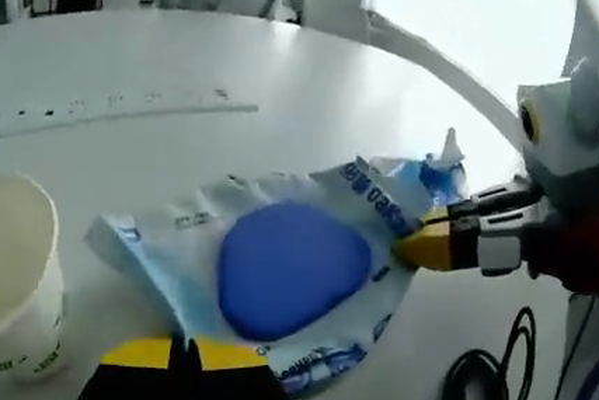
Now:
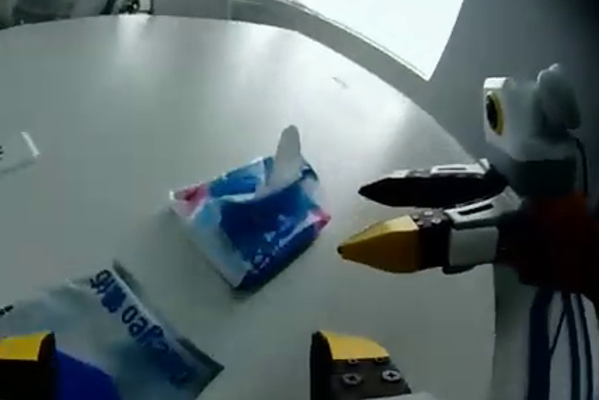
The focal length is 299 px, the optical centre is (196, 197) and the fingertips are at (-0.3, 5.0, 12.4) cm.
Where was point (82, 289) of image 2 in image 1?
[333, 176]
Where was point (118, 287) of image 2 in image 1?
[364, 175]
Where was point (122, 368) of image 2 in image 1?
[368, 235]
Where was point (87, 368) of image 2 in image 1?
[344, 230]
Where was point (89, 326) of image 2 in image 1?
[338, 203]
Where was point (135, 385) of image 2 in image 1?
[379, 249]
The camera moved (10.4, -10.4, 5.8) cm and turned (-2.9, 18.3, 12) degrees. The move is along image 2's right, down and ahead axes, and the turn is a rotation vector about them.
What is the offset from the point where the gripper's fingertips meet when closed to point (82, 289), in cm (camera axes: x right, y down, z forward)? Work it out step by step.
Match in image 1: (333, 176)
Lens distortion: too large to triangulate
Depth ≈ 17.8 cm
Right of the camera ≈ -7.4 cm
Down from the camera ≈ 6.0 cm
Offset = (right, down, depth) - fingertips = (-7.4, 6.0, 17.8) - (-0.3, 5.0, 12.4) = (-7.1, 1.0, 5.4) cm
Between the fingers? no
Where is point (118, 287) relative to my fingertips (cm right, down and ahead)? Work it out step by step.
Match in image 1: (364, 175)
Lens distortion: significant, but it mostly cancels in the depth
Corrected for the turn = (364, 175) rotated by (2.9, -18.3, -12) degrees = (247, 141)
Disparity in y = 141 - 287 = -146 px
Pixels from centre = 141 - 197 = -56 px
Depth = (focal length × move down - pixels from centre × move ahead) / disparity = (299 × (-10.4) - (-56) × 5.8) / (-146) = (-3109.6 - (-324.8)) / (-146) = -2784.8 / (-146) = 19.1 cm
Right of the camera ≈ -5.2 cm
Down from the camera ≈ 6.0 cm
Offset = (right, down, depth) - fingertips = (-5.2, 6.0, 19.1) - (-0.3, 5.0, 12.4) = (-4.9, 1.0, 6.7) cm
Between the fingers? no
